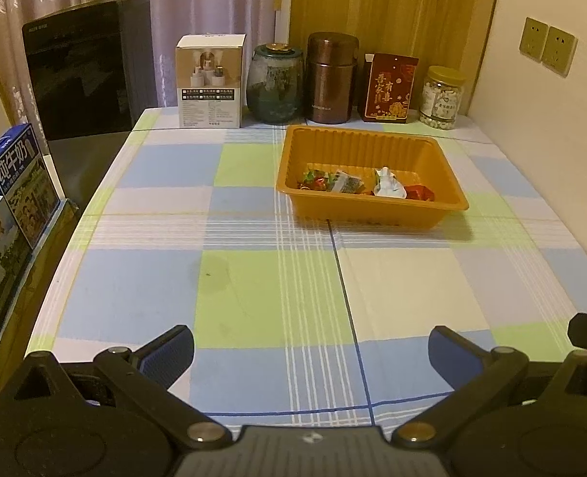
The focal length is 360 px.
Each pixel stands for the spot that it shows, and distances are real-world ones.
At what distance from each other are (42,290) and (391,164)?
0.94m

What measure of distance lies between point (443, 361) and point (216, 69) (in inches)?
26.75

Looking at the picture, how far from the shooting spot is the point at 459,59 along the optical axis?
0.78 meters

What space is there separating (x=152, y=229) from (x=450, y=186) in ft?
1.48

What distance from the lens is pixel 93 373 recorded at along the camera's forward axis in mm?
82

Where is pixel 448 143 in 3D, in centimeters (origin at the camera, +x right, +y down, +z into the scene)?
(35.3, -22.1, 75.5)

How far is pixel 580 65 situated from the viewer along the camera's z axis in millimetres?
454

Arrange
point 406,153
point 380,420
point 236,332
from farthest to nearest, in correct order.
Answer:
point 406,153, point 236,332, point 380,420

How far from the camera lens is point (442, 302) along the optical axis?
16.67 inches

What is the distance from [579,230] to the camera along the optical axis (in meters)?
0.52

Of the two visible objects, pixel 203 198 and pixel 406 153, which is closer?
pixel 203 198

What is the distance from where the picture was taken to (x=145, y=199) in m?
0.55

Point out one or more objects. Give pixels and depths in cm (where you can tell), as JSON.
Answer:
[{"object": "brown flask", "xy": [331, 78], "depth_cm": 71.0}, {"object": "white box", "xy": [211, 80], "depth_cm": 66.0}, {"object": "red tin", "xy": [389, 88], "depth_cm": 73.6}, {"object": "orange plastic tray", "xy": [447, 191], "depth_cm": 52.2}, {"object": "dark glass jar", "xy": [273, 83]}]

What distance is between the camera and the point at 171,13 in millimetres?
1328

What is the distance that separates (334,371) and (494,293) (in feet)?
0.83

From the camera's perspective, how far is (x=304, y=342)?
1.248ft

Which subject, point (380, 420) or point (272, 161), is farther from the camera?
point (272, 161)

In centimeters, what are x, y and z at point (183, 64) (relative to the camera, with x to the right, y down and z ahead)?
(-22.0, -34.1, 63.0)
